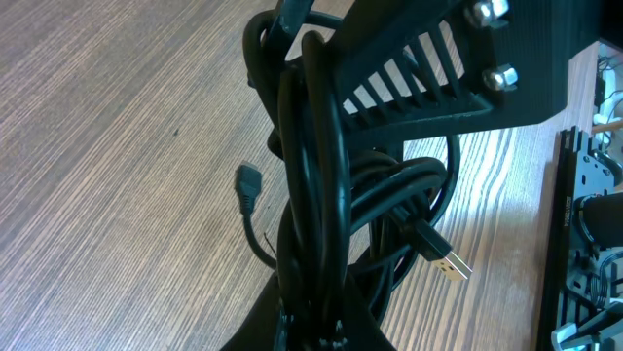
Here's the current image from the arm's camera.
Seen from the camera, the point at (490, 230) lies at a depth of 38 cm.
